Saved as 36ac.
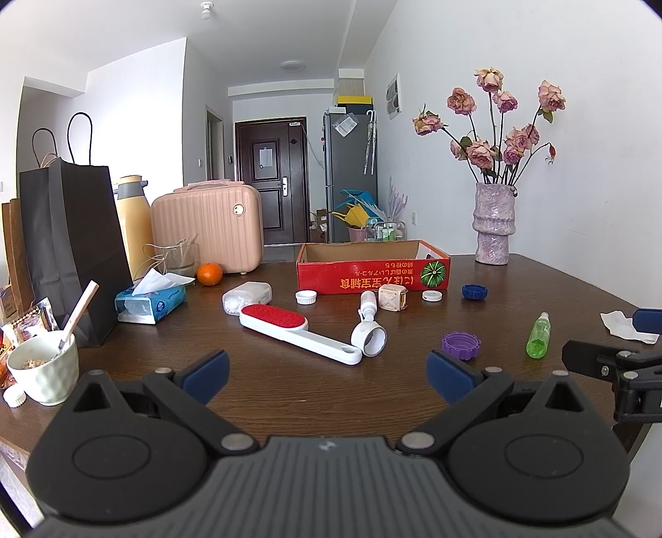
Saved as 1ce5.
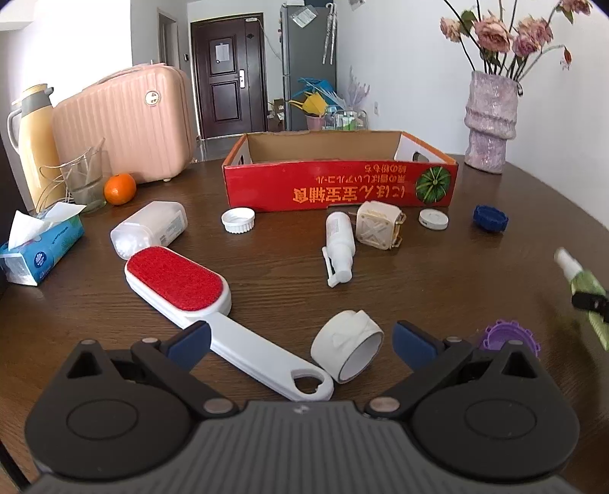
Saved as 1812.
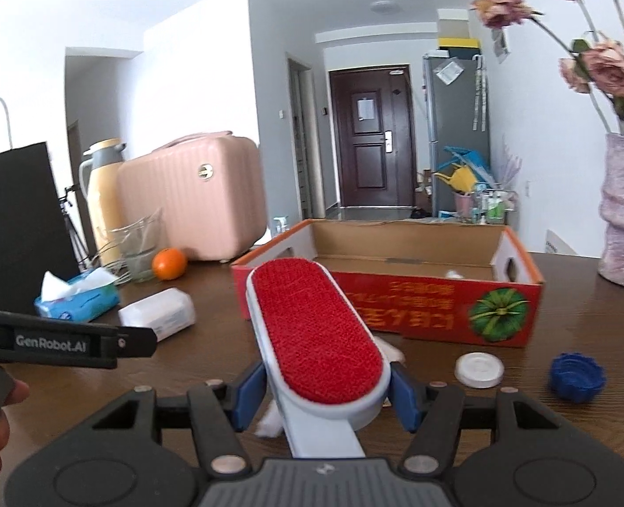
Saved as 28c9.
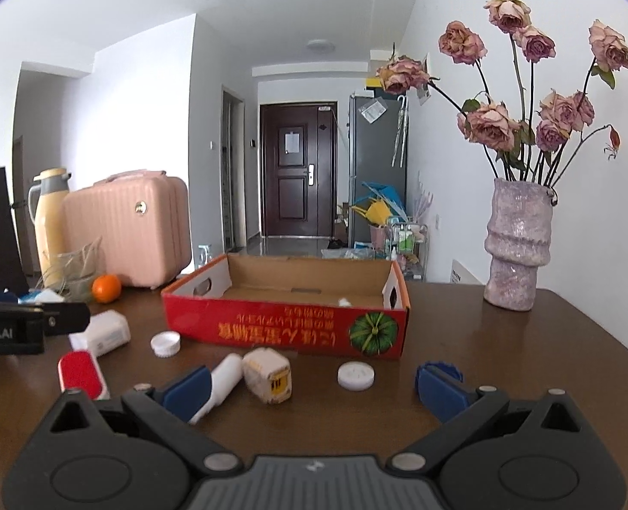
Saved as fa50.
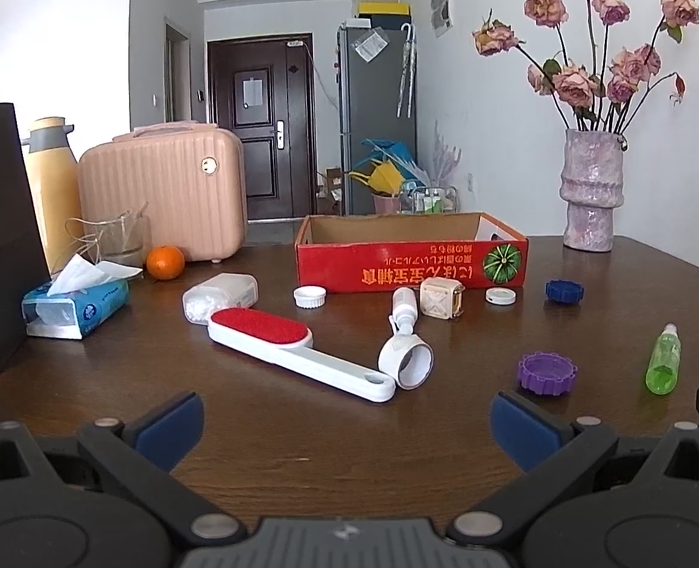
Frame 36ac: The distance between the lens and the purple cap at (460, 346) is 381 millimeters.
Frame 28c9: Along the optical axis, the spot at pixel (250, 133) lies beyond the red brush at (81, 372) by 4049 millimeters.
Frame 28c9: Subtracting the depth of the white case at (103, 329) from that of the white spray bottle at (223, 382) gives -72 millimeters.
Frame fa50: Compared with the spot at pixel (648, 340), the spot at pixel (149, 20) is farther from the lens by 2301 millimeters.
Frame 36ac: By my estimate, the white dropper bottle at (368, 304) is 522 millimeters from the camera.
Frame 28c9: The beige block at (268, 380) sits 284 millimeters from the camera.
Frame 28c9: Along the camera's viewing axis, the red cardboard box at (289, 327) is 379 millimeters out.
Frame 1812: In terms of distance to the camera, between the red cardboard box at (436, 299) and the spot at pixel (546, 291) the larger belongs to the spot at pixel (546, 291).
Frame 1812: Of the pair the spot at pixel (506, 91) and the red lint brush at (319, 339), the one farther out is the spot at pixel (506, 91).
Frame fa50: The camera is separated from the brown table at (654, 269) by 693 millimeters.
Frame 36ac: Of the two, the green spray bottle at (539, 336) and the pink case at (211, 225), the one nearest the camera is the green spray bottle.
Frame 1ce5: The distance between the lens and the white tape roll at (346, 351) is 154 millimeters.
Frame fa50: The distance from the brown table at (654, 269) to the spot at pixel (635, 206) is 302 millimeters.
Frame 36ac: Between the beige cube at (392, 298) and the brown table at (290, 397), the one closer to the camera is the brown table.
